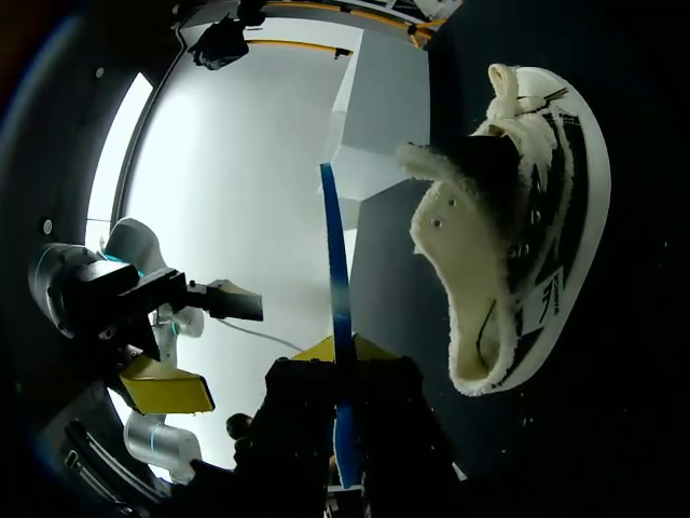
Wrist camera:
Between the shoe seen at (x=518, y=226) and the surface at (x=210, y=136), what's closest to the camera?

The shoe seen at (x=518, y=226).

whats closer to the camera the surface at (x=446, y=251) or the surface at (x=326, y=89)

The surface at (x=446, y=251).

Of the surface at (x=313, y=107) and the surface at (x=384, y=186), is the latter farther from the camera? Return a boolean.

False

